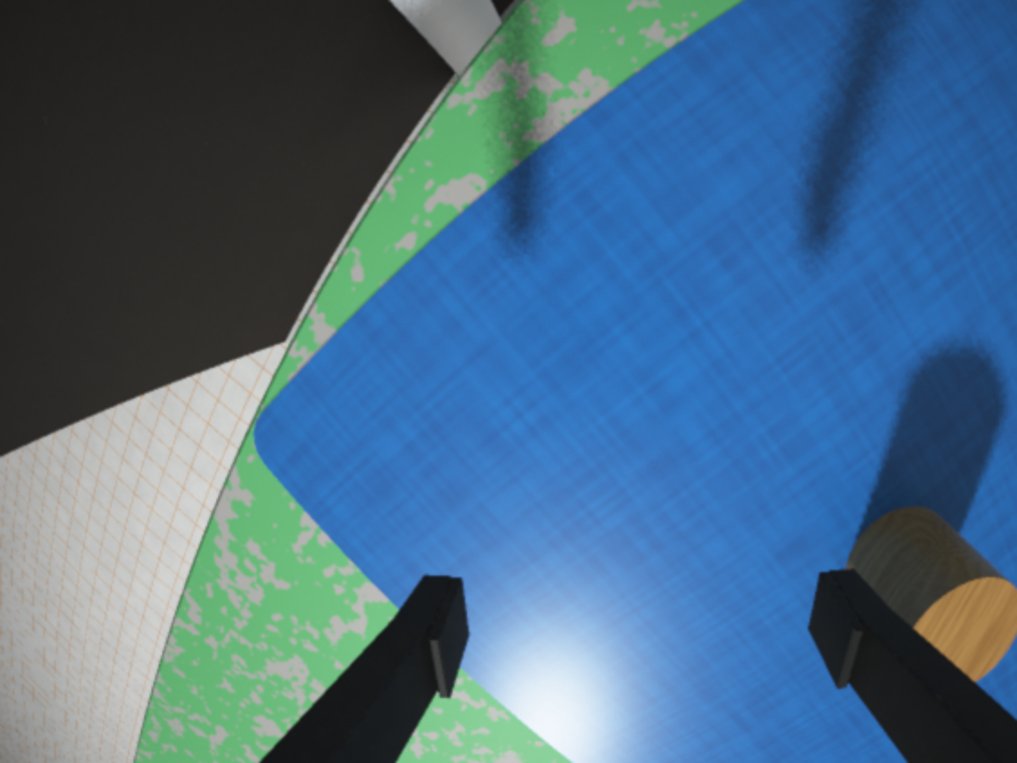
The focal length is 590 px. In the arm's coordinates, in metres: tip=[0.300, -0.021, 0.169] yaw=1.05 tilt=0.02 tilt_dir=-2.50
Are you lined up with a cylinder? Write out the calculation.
Cylinder: pixel (940, 587)
Where the gripper would land: (631, 484)
Gap right in the picture ≈ 0.089 m
Gap up in the picture ≈ -0.014 m
Picture right, in the arm's axes = (cos(yaw), sin(yaw)) = (cos(1.05), sin(1.05)) = (0.498, 0.867)
Picture up, in the arm's axes = (-sin(yaw), cos(yaw)) = (-0.867, 0.498)
Move = gap right · picture right + gap up · picture up = 0.089 · (0.498, 0.867) + (-0.014) · (-0.867, 0.498) = (0.056, 0.070) m
Target = tip + move = (0.300, -0.021) + (0.056, 0.070) = (0.356, 0.049) m
Length of the move = √(0.056² + 0.070²) = 0.090 m
Lined up (within 0.02 m)? 0.090 ≥ 0.02, so no
